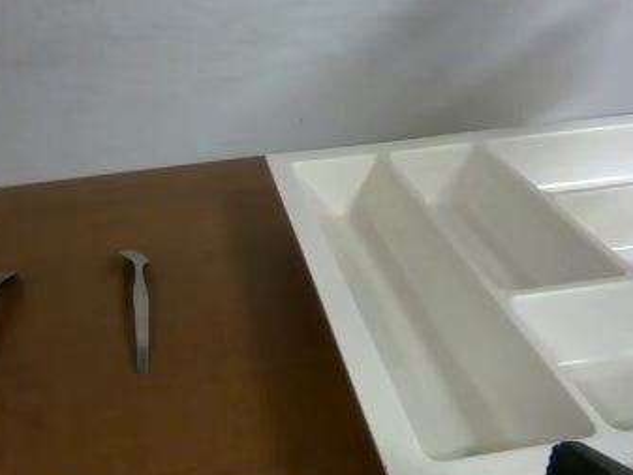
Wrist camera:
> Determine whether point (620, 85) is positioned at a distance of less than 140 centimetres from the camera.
Yes.
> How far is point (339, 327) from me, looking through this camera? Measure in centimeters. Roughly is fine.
31 centimetres.
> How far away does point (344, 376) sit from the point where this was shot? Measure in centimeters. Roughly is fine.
35 centimetres.
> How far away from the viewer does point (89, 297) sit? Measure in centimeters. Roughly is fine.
42 centimetres.
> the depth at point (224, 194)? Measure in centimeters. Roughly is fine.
55 centimetres.
